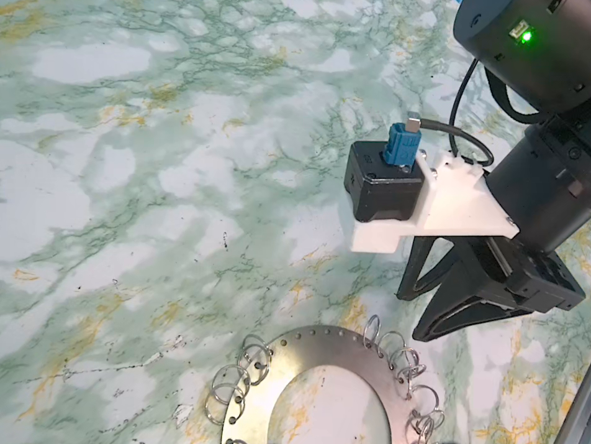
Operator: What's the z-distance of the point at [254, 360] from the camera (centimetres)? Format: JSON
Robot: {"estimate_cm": 28.3}
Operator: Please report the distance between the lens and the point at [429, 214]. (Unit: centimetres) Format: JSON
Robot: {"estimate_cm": 20.1}
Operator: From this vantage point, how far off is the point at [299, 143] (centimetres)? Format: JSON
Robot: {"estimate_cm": 39.2}
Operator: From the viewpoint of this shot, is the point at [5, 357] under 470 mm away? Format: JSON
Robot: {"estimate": true}
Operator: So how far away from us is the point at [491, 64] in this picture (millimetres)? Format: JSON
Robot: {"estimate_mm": 175}
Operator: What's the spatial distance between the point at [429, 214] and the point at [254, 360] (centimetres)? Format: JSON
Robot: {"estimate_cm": 15.3}
